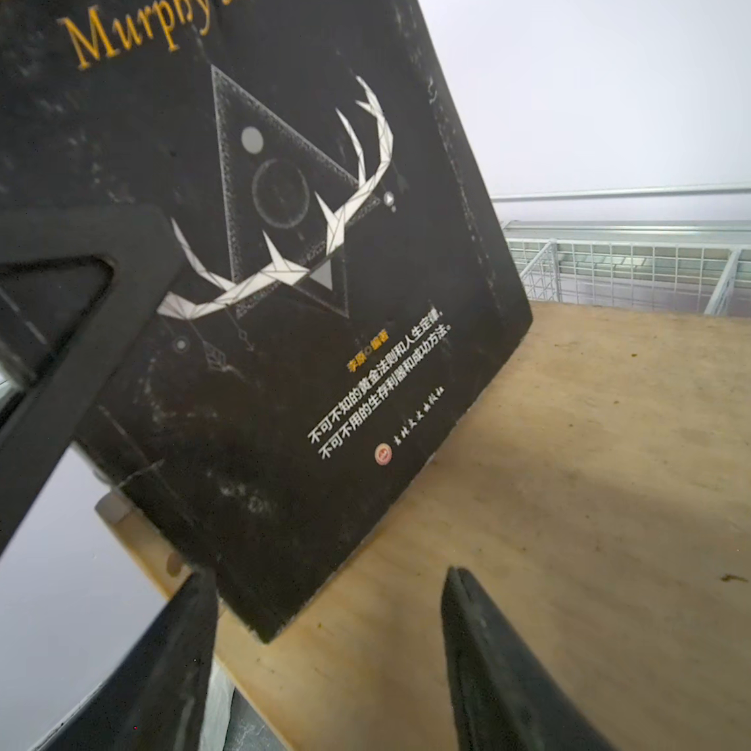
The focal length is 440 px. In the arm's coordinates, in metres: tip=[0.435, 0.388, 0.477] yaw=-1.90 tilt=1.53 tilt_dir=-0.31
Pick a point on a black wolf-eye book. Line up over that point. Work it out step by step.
Black wolf-eye book: at (236, 95)
Where the gripper would land: (367, 684)
Error right in the picture ≈ 0.006 m (measured in the arm's xy plane; from this camera angle, the point appears left of the landing spot)
Error up in the picture ≈ 0.066 m
Picture right, in the arm's axes = (cos(yaw), sin(yaw)) = (cos(-1.90), sin(-1.90)) = (-0.323, -0.946)
Picture up, in the arm's axes = (-sin(yaw), cos(yaw)) = (0.946, -0.323)
Move = error right * picture right + error up * picture up = 0.006 * (-0.323, -0.946) + 0.066 * (0.946, -0.323) = (0.060, -0.027) m
Goal = tip + move = (0.435, 0.388) + (0.060, -0.027) = (0.495, 0.361) m
Length of the move = sqrt(0.060^2 + (-0.027)^2) = 0.066 m
Lined up to begin with (within 0.02 m)? 0.066 >= 0.02, so no
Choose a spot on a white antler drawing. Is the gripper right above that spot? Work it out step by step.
White antler drawing: at (279, 270)
Where the gripper would land: (367, 684)
Error right in the picture ≈ 0.003 m
Error up in the picture ≈ 0.055 m
Picture right, in the arm's axes = (cos(yaw), sin(yaw)) = (cos(-1.90), sin(-1.90)) = (-0.323, -0.946)
Picture up, in the arm's axes = (-sin(yaw), cos(yaw)) = (0.946, -0.323)
Move = error right * picture right + error up * picture up = 0.003 * (-0.323, -0.946) + 0.055 * (0.946, -0.323) = (0.051, -0.021) m
Goal = tip + move = (0.435, 0.388) + (0.051, -0.021) = (0.486, 0.367) m
Length of the move = sqrt(0.051^2 + (-0.021)^2) = 0.055 m
Lined up (within 0.02 m)? 0.055 >= 0.02, so no
